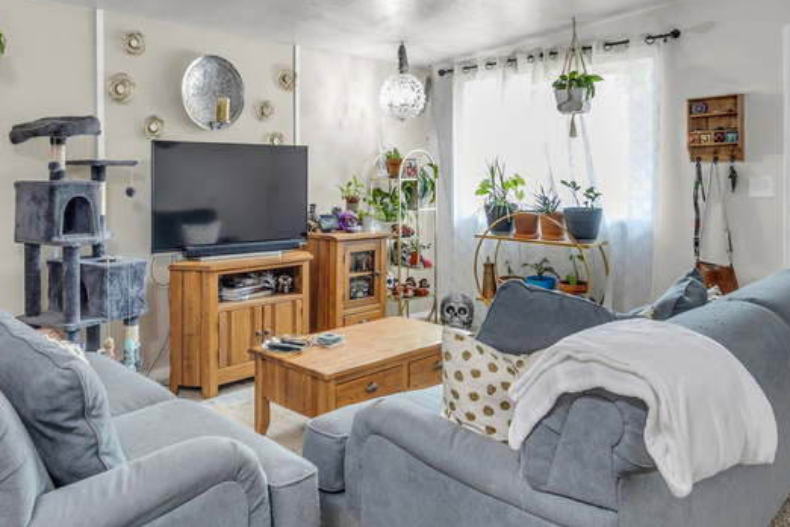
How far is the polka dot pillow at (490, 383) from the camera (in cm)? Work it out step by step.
Opposite edges: (442, 329), (536, 359)
Physical size ≈ 25.0 cm
Apparent size = √((536 − 442)² + (359 − 329)²) = 99 px
Focal length ≈ 640 px
Distance = focal length × physical size ÷ apparent size = 640 × 25.0 ÷ 99 = 161.6 cm
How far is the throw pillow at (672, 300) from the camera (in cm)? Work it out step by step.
Opposite edges: (633, 314), (697, 268)
Physical size ≈ 23.1 cm
Apparent size = √((697 − 633)² + (314 − 268)²) = 79 px
Distance = focal length × physical size ÷ apparent size = 640 × 23.1 ÷ 79 = 187.1 cm
